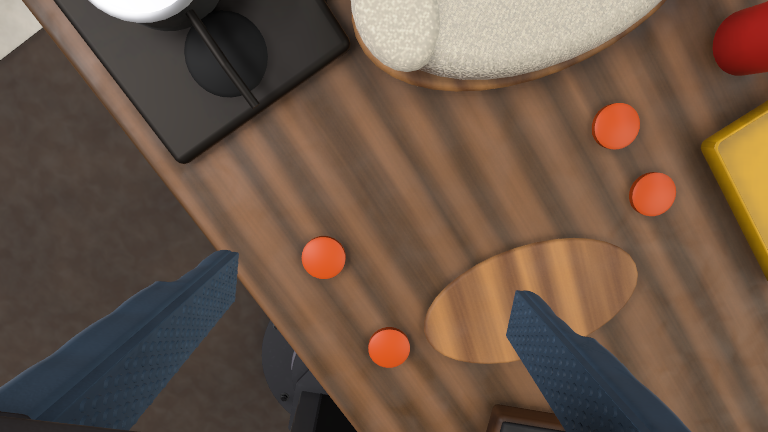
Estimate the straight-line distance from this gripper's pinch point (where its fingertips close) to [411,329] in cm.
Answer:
27.5

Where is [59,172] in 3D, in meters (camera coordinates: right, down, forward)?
(-0.840, -0.113, 1.132)

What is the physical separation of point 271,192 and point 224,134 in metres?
0.069

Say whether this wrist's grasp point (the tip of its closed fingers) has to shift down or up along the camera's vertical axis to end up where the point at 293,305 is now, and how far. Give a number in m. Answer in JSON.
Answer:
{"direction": "down", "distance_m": 0.056}

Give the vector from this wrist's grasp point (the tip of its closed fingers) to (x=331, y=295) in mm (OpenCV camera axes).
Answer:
(-51, 46, 250)

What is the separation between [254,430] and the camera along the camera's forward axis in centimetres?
129.3

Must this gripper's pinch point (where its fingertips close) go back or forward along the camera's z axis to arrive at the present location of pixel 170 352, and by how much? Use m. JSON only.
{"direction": "back", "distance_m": 0.068}

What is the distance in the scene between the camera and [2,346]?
1.223 meters

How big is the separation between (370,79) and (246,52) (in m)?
0.113

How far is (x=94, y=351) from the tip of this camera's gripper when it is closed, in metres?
0.119

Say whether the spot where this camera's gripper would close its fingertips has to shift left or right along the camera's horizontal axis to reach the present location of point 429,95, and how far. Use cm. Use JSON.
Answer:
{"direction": "right", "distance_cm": 4.7}

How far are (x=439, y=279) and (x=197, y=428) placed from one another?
1.173 meters

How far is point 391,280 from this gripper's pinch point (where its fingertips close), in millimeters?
250

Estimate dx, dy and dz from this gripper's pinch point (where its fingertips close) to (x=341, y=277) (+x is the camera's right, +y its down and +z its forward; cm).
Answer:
(-4.0, 2.6, 24.6)

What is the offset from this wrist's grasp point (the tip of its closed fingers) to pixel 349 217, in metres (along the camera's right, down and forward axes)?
(-0.031, -0.036, 0.234)

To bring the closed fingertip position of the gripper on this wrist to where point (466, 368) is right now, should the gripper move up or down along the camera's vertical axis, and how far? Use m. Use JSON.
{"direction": "down", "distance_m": 0.129}

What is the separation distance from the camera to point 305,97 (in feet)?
1.361

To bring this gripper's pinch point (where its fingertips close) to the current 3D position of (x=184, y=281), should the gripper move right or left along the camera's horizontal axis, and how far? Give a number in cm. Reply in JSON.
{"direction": "left", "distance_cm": 6.7}

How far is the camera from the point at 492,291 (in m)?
0.449

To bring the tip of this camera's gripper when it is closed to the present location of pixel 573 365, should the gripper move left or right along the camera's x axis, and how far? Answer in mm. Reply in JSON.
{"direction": "right", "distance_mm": 66}
